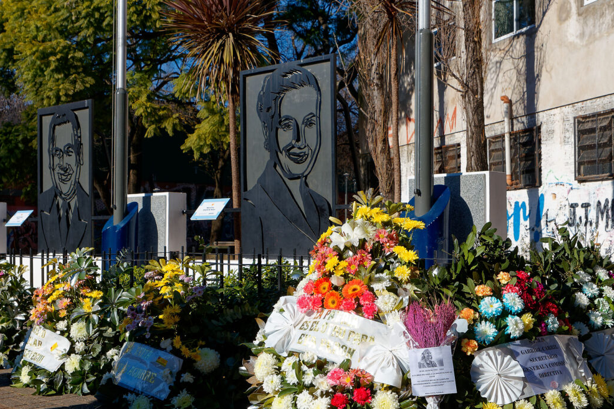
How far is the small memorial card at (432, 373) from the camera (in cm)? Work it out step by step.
Edge pixels: (430, 347), (435, 395)
Physical span: about 29.6 cm
Apparent span = sqrt((435 - 430)^2 + (395 - 347)^2) = 48 px
Focal length: about 720 px
Depth = focal length * physical span / apparent span = 720 * 29.6 / 48 = 444.0 cm
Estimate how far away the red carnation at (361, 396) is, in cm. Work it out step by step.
Edge pixels: (352, 396), (371, 396)
Physical span: about 12.4 cm
Apparent span = 371 - 352 = 19 px
Depth = focal length * physical span / apparent span = 720 * 12.4 / 19 = 469.9 cm
